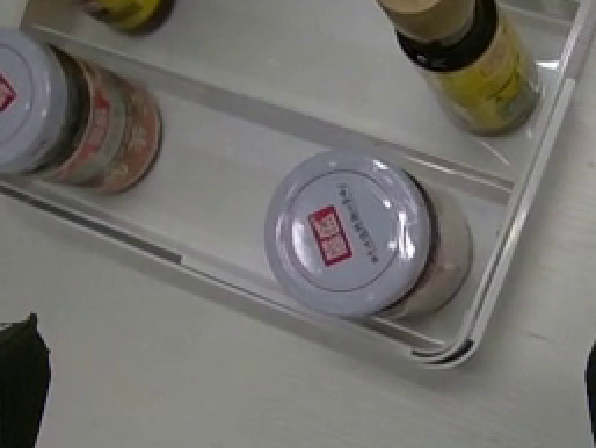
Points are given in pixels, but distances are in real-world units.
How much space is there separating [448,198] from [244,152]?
0.359 feet

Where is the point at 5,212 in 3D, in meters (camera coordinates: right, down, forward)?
(-0.160, -0.006, 0.509)

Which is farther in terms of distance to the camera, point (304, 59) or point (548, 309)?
point (304, 59)

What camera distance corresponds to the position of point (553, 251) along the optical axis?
40.5cm

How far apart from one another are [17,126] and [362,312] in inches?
6.68

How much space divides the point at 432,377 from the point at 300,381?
0.066 metres

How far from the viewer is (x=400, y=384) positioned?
0.425 m

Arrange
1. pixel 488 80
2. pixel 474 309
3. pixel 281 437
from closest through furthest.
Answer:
pixel 488 80 < pixel 474 309 < pixel 281 437

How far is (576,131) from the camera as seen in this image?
0.406 m

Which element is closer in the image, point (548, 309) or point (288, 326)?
point (548, 309)

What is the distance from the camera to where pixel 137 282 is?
0.478m

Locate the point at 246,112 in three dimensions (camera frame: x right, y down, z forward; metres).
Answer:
(-0.025, -0.055, 0.456)

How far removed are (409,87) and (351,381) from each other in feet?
0.468

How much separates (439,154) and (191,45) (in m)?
0.143

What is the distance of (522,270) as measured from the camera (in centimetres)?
40.9

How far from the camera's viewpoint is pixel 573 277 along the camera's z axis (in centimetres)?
40.1

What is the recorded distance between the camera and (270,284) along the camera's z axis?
17.50 inches

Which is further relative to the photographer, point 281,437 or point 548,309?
point 281,437

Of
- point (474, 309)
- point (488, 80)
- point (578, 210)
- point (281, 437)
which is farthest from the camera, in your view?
point (281, 437)

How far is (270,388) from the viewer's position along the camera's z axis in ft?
1.469

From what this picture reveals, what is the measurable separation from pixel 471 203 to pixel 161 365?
180 mm

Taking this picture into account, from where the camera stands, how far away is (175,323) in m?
0.469

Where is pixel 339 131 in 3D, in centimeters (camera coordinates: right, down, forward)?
(2.0, -4.4, 43.6)
